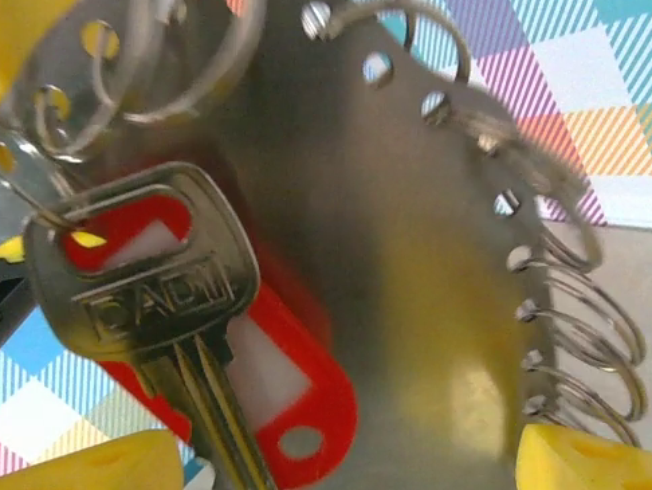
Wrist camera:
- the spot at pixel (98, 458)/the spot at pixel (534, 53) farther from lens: The spot at pixel (534, 53)
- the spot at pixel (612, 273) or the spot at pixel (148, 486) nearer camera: The spot at pixel (148, 486)
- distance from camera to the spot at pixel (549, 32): 53.4 cm
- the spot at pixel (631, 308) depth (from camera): 53.7 cm
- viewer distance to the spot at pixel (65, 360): 72.4 cm
